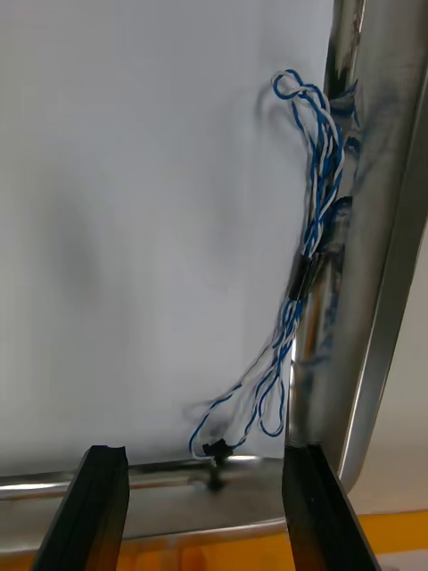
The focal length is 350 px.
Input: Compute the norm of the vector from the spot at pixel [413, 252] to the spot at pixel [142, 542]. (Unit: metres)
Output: It comes to 0.159m.
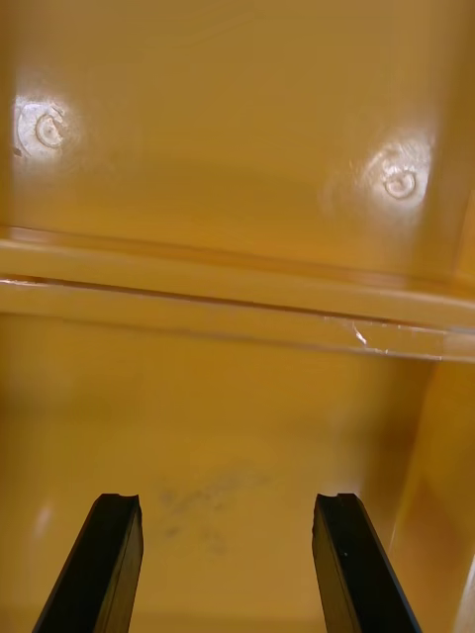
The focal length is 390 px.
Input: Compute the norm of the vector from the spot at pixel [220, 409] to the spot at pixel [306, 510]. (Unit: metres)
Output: It comes to 0.100m.
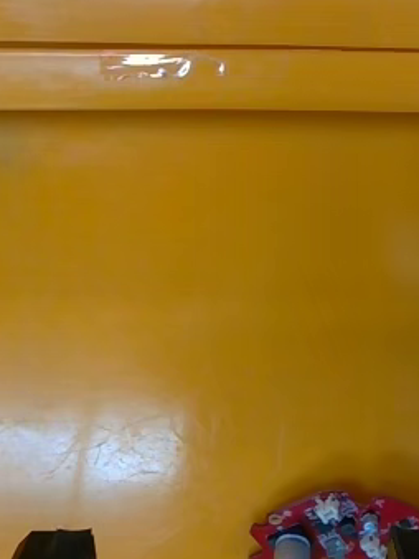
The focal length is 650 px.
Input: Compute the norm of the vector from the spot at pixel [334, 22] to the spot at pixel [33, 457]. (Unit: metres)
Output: It comes to 0.218m.
